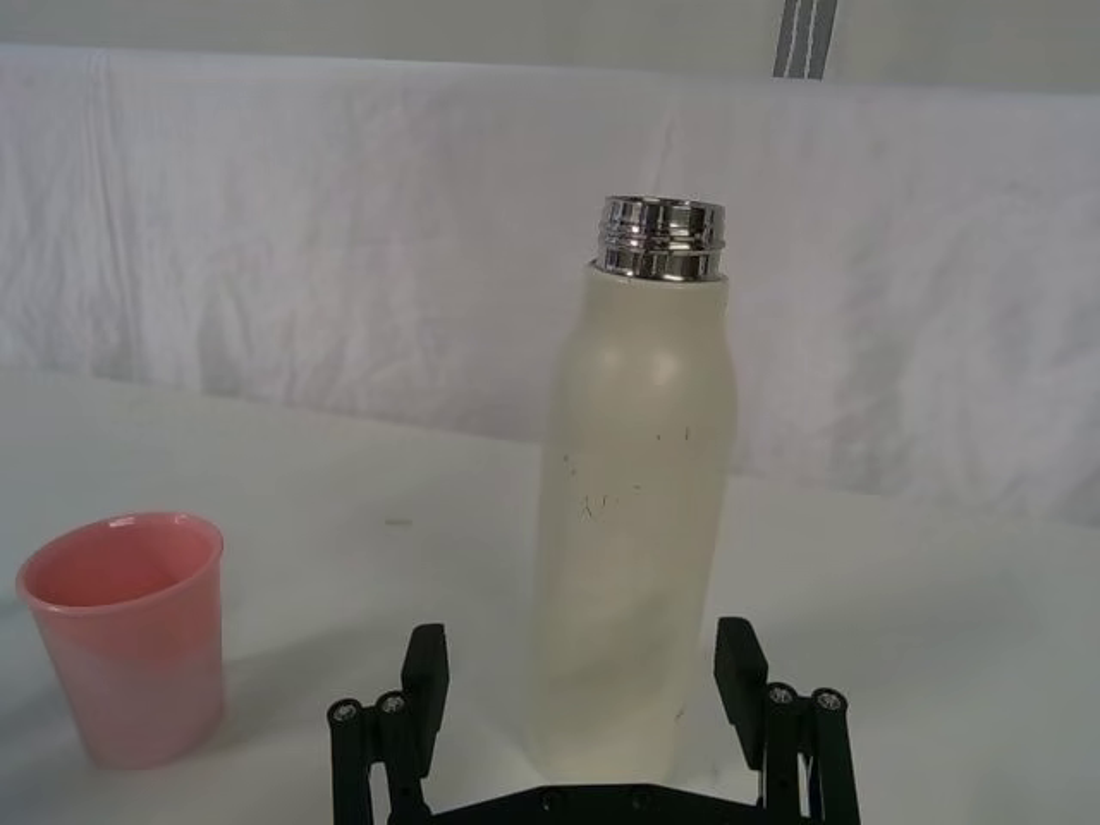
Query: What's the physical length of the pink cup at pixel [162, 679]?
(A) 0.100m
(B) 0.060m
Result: A
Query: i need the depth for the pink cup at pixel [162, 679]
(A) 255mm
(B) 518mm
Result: A
